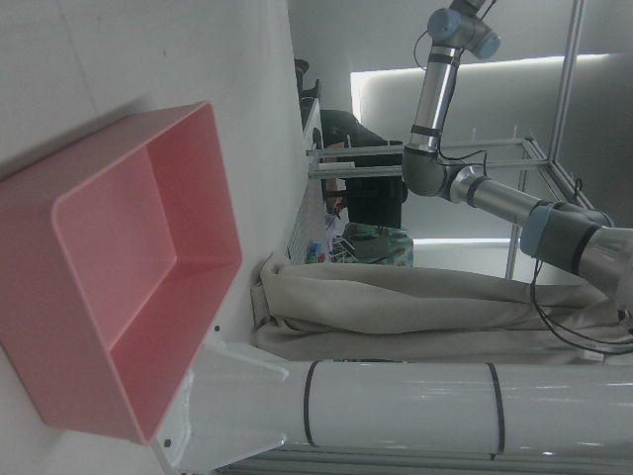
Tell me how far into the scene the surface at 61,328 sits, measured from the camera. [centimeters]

The depth is 34 centimeters.

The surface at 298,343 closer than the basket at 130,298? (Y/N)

N

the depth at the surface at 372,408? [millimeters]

Estimated at 633 millimeters.

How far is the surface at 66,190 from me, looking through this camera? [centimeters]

31 centimeters, roughly.

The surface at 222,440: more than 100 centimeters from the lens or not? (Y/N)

N

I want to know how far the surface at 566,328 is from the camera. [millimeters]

Somewhere near 963 millimeters.

